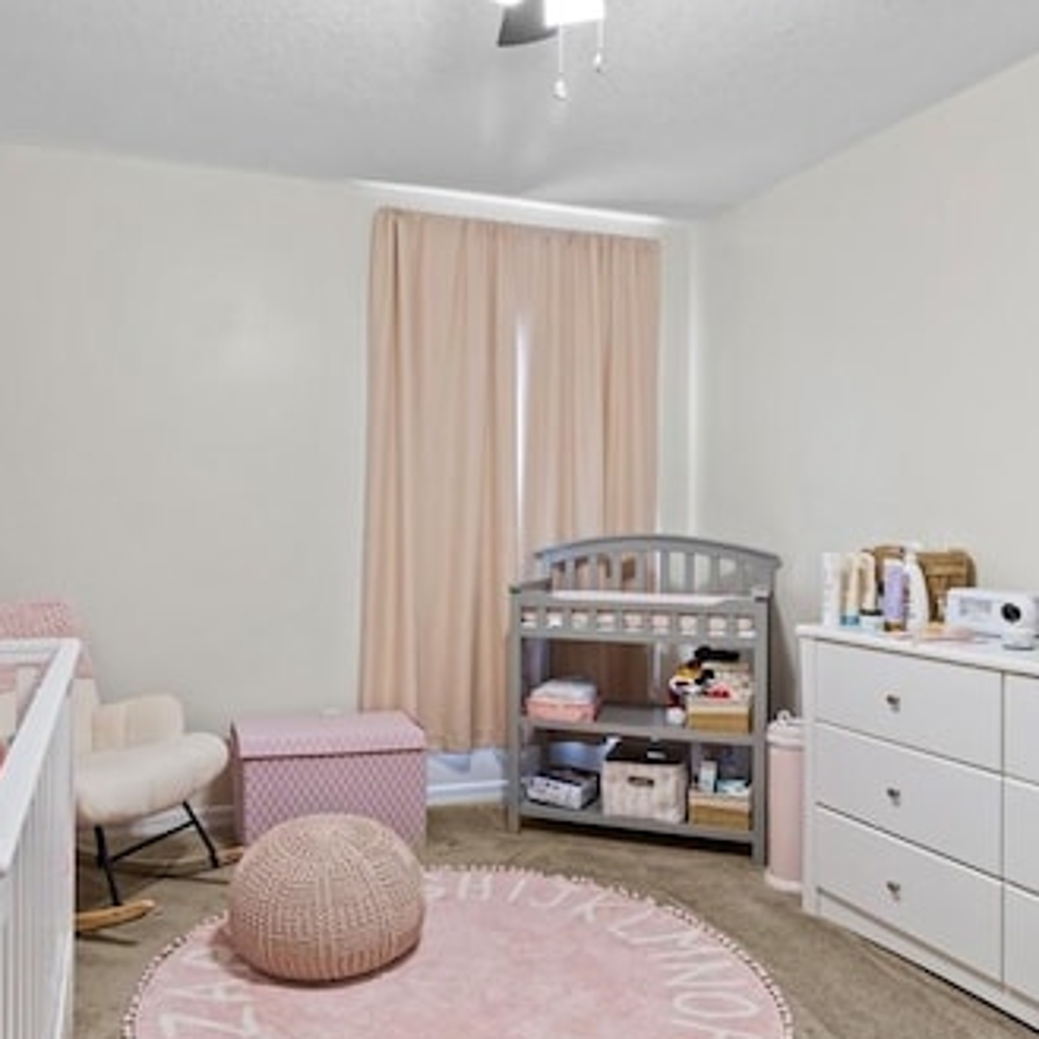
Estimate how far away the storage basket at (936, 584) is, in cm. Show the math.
Opposite edges: (875, 580), (976, 580)
Actual span ≈ 28.3 cm
Span in the image = 976 − 875 = 101 px
Focal length ≈ 940 px
Depth = focal length × actual span / span in the image = 940 × 28.3 / 101 = 263.4 cm
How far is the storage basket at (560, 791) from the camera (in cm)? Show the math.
Opposite edges: (523, 789), (598, 789)
Actual span ≈ 26.0 cm
Span in the image = 598 − 523 = 75 px
Depth = focal length × actual span / span in the image = 940 × 26.0 / 75 = 325.9 cm
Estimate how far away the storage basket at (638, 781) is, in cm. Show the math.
Opposite edges: (600, 781), (688, 781)
Actual span ≈ 29.9 cm
Span in the image = 688 − 600 = 88 px
Depth = focal length × actual span / span in the image = 940 × 29.9 / 88 = 319.4 cm
